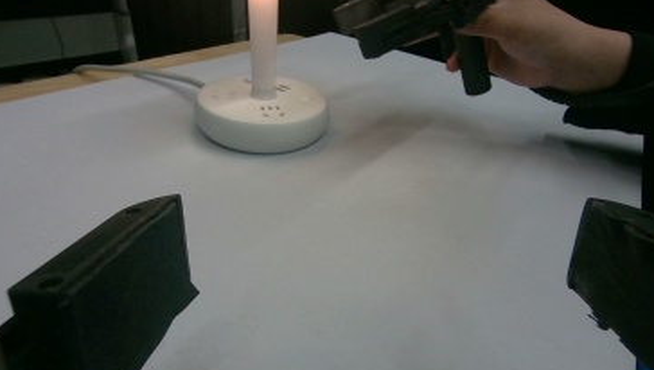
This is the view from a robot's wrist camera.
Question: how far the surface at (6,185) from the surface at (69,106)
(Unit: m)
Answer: 0.131 m or so.

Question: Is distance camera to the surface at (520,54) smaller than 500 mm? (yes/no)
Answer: Yes

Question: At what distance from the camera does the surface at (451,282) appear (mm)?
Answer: Maybe 220 mm.

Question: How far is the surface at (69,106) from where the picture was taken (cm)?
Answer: The surface at (69,106) sits about 36.8 cm away.

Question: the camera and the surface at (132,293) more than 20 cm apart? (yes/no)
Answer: No

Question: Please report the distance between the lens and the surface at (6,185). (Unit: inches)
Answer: 10.3 in.

